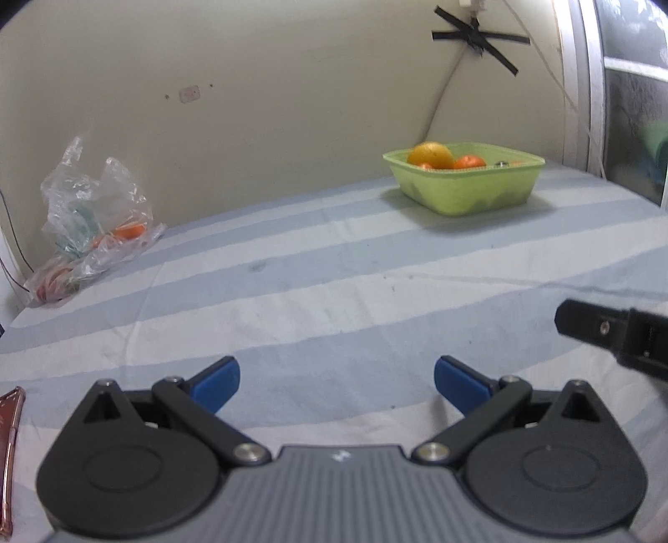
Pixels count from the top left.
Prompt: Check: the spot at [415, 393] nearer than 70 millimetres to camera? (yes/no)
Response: No.

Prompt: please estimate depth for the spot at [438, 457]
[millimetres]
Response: 56

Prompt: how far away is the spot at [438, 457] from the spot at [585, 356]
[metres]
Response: 0.157

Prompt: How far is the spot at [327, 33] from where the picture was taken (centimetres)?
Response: 37.3

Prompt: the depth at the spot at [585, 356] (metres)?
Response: 0.144

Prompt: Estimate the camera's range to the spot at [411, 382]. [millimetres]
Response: 161

